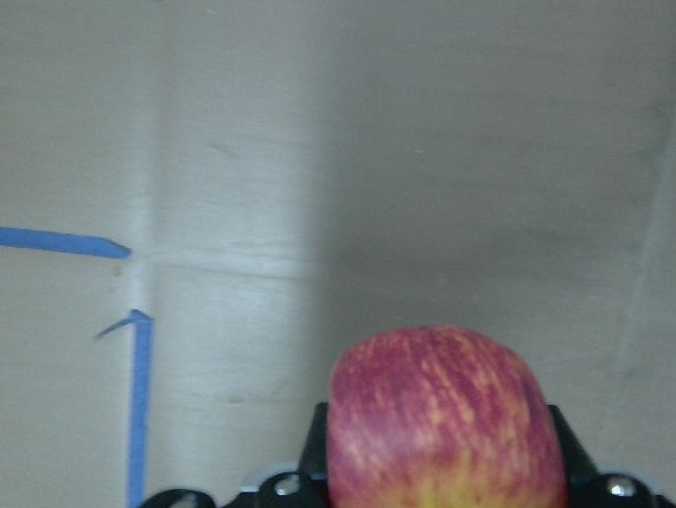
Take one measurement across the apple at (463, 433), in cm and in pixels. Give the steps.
Real size: about 5.0 cm
Endpoints: (326, 433), (554, 433)
Apparent size = 554 - 326 = 228 px
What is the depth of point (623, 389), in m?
0.282
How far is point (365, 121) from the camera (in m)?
0.259
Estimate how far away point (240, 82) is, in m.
0.259
